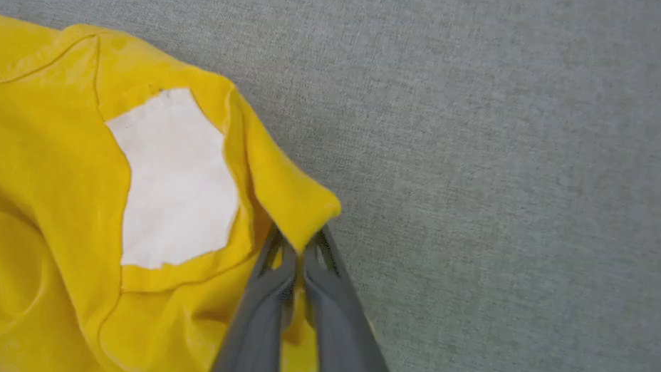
I'd like the distance from the camera to the point at 28,157. Spell it out.
=> Five inches
Say the depth of the garment at 23,207. Spell it out.
=> Five inches
Which sits closer to the camera, the point at 493,184 or the point at 115,23, in this frame?
=> The point at 493,184
How far away does the point at 631,153 sit from the point where this was shot? Spell it out.
=> Five inches
Depth estimate for the point at 511,152, please. Spell it out.
=> Five inches
What's the camera's distance to the point at 418,235? Spell it out.
=> Five inches
Could you estimate how far the point at 105,223 is from the camera? Spell it out.
=> Five inches
Give me the direct distance from the garment at 23,207 to the point at 493,184. Spell it out.
=> Seven inches
